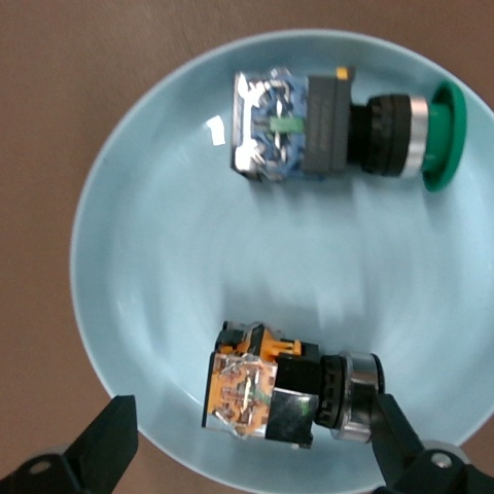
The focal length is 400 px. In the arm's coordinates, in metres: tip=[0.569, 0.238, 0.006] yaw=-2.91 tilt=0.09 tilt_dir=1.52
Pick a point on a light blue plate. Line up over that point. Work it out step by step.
Light blue plate: pixel (420, 278)
Going straight down, the gripper lands at: (256, 402)
Gap right in the picture ≈ 0.069 m
Gap up in the picture ≈ 0.048 m
Picture right, in the arm's axes = (cos(yaw), sin(yaw)) = (cos(-2.91), sin(-2.91)) = (-0.973, -0.230)
Picture up, in the arm's axes = (-sin(yaw), cos(yaw)) = (0.230, -0.973)
Move = gap right * picture right + gap up * picture up = 0.069 * (-0.973, -0.230) + 0.048 * (0.230, -0.973) = (-0.056, -0.063) m
Target = tip + move = (0.569, 0.238) + (-0.056, -0.063) = (0.513, 0.175) m
Length of the move = sqrt((-0.056)^2 + (-0.063)^2) = 0.084 m
Lined up to begin with (within 0.02 m)? 0.084 >= 0.02, so no
